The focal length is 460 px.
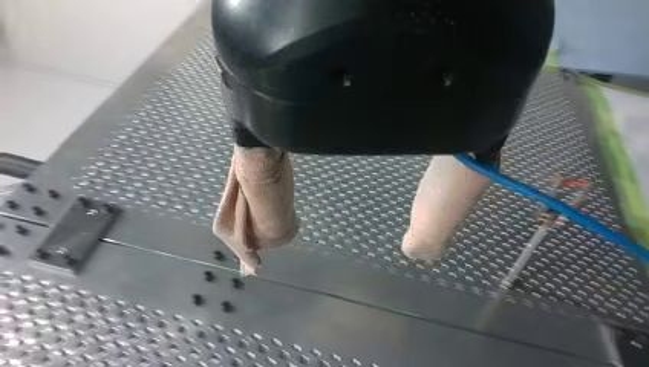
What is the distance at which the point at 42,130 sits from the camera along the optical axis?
159.5 centimetres

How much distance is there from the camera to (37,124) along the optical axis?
5.291 ft

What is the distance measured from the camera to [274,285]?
0.507 meters

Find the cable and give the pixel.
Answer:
(551,202)

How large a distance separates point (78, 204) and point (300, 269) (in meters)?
0.269

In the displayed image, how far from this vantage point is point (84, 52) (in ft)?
5.726

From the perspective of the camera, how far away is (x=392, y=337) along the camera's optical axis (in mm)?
482

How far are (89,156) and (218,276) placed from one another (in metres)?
0.259

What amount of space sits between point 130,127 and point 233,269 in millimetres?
292

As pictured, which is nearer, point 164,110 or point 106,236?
point 106,236

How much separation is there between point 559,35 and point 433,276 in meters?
0.801

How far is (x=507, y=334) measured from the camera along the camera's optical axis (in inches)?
19.90

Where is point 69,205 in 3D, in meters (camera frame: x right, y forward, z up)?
(-0.303, 0.544, -0.009)

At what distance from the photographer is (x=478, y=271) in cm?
56.4

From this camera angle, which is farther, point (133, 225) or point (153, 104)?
point (153, 104)

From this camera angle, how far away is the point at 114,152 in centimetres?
62.0

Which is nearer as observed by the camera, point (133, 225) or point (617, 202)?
point (133, 225)

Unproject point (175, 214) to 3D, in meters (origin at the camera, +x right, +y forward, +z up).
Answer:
(-0.185, 0.558, -0.020)
